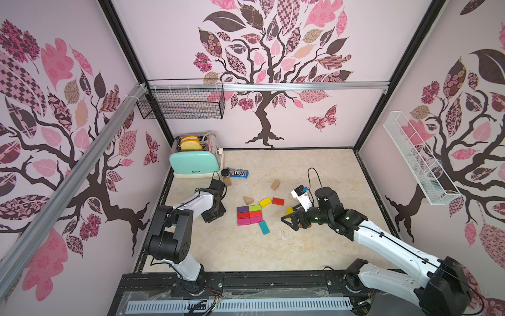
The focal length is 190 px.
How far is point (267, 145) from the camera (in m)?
1.257
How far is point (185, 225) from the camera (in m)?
0.475
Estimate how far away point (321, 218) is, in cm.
65.9
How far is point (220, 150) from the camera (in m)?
1.062
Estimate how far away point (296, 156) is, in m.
1.207
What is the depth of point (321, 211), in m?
0.664
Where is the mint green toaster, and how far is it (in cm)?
(194, 154), 97.0 cm
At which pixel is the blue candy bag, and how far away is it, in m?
(235, 172), 1.100 m
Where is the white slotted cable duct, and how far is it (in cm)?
(343, 302), 71.7 cm
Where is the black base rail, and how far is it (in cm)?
(351, 284), 66.9 cm
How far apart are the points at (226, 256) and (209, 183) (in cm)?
40.6
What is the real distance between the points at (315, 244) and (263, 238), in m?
0.235
